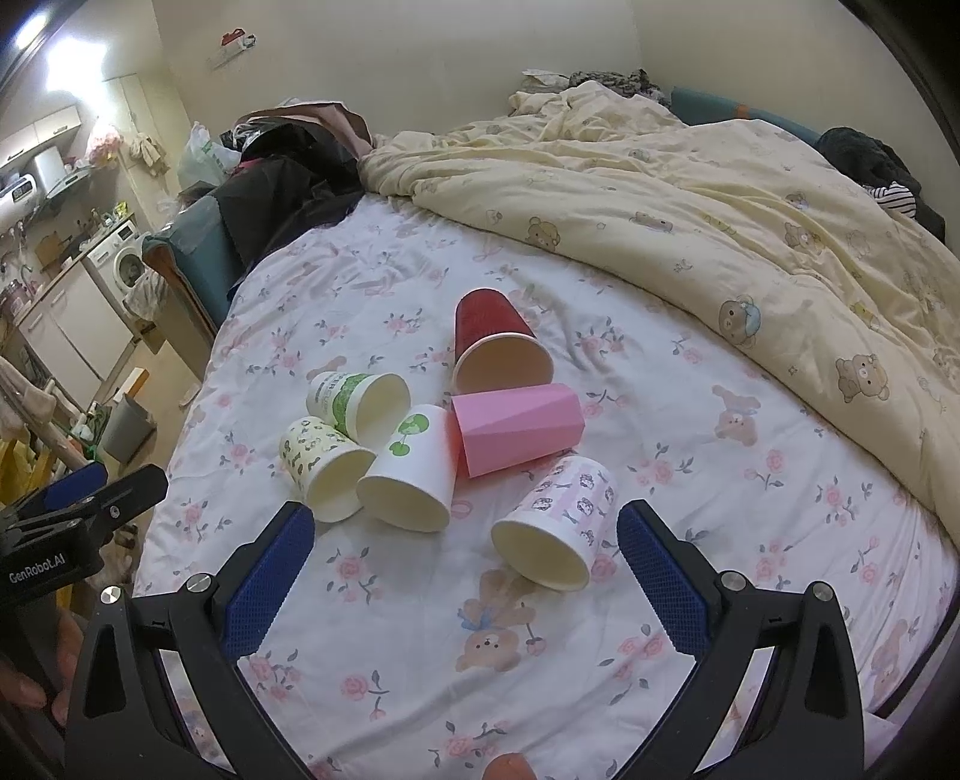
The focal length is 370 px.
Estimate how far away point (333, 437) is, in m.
0.277
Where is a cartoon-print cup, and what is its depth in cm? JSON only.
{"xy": [324, 468], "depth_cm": 25.6}
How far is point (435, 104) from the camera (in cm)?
116.9
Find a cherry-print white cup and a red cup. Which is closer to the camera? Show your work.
Cherry-print white cup: pixel (414, 474), depth ≈ 23.9 cm
Red cup: pixel (489, 336), depth ≈ 29.0 cm
Comparison: 23.9 < 29.0
Closer to the camera: cherry-print white cup
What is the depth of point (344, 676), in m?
0.199
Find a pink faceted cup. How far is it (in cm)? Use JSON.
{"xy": [516, 429], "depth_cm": 26.4}
